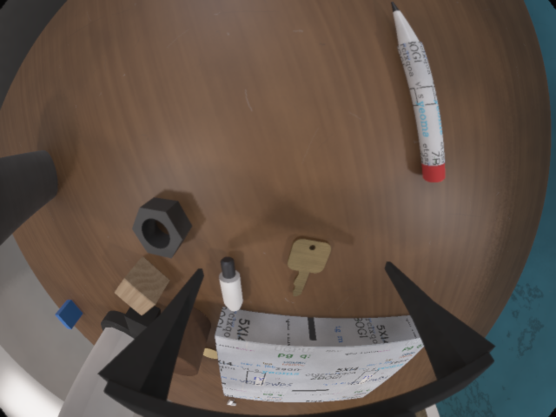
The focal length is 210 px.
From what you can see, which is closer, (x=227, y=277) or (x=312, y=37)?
(x=312, y=37)

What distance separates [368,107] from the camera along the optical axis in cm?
9.7

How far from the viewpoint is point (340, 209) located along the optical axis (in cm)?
12.1

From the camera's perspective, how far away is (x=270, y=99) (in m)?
0.098

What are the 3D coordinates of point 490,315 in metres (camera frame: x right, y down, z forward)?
(0.353, 0.178, 0.191)

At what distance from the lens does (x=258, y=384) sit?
0.169m

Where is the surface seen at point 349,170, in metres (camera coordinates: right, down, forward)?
(0.040, -0.021, 0.112)

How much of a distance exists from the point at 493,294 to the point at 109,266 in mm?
458

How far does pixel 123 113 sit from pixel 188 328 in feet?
0.530

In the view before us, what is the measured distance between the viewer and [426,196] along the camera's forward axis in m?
0.116

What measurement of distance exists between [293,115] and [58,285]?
0.379 metres

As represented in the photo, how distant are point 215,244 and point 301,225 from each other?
0.056m

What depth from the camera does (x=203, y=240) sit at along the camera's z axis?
0.132 meters

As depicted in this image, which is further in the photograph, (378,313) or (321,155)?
(378,313)

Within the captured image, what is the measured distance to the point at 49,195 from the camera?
10.9cm

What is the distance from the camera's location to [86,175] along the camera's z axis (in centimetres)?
11.4
